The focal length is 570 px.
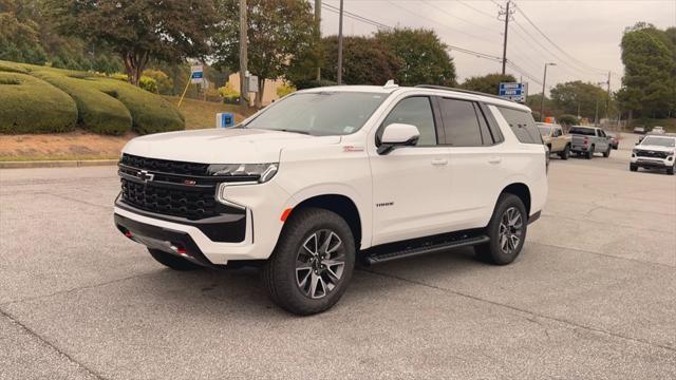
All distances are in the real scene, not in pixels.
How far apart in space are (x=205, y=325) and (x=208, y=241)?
0.69 m

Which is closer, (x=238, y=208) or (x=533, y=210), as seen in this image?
(x=238, y=208)

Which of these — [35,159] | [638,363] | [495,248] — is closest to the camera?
[638,363]

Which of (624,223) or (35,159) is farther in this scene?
(35,159)

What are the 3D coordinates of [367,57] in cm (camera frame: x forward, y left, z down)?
(4969, -252, -1148)

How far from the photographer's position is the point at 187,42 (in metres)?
31.2

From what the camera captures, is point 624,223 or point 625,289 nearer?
point 625,289

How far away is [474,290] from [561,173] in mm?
17296

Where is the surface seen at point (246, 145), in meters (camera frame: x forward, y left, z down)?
(4.19, 0.67, -0.33)

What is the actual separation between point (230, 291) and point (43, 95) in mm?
15695

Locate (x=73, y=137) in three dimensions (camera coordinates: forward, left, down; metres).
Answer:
(18.42, 8.50, -1.68)

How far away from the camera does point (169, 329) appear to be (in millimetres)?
4133

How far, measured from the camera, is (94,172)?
45.8ft

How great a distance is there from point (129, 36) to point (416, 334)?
1077 inches

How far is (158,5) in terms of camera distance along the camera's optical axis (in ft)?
93.8

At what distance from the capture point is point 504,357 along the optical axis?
12.8 ft

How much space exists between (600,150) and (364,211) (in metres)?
32.9

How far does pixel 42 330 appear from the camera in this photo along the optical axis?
401cm

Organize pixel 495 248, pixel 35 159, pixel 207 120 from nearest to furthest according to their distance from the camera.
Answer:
pixel 495 248, pixel 35 159, pixel 207 120

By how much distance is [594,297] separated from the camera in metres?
5.45

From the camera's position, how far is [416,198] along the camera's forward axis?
5.23 m

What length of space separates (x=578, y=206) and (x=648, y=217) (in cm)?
145

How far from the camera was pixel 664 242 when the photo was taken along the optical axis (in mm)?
8500
